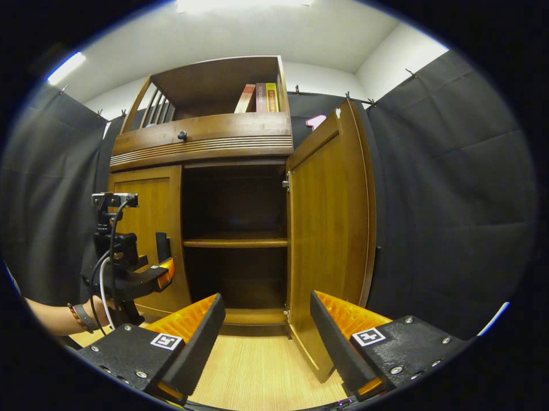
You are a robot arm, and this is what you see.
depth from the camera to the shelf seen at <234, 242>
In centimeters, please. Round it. 44 cm
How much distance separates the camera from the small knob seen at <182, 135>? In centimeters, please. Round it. 41 cm
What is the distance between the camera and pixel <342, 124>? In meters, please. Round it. 0.18 m
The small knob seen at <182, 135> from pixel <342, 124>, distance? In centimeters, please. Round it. 41 cm
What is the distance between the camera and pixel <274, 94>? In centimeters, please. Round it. 60 cm
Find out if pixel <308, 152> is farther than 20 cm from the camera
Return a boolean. true
